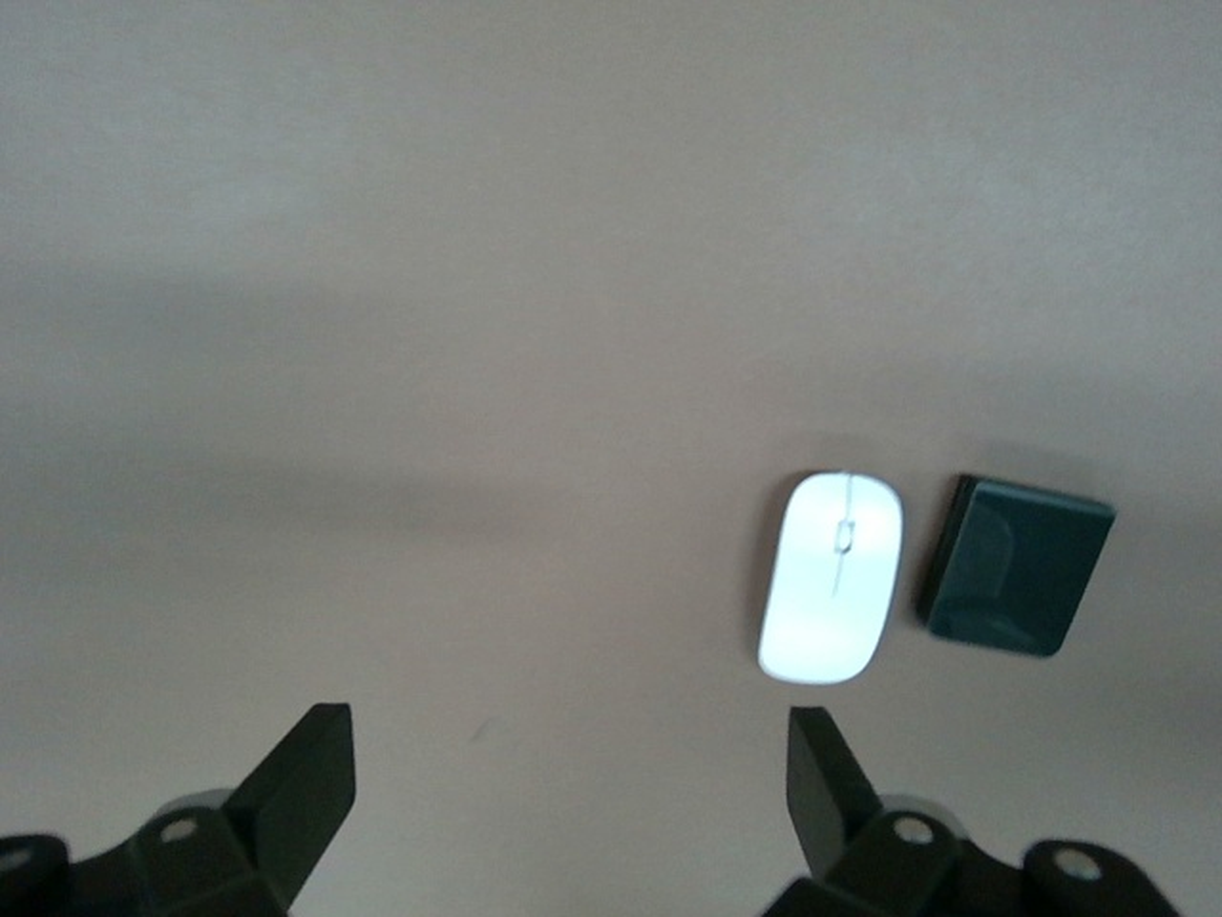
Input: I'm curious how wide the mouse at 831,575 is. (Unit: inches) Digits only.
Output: 2.3
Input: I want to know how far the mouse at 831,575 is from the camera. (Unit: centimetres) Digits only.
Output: 35.0
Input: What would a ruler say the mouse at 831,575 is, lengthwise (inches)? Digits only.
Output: 4.2
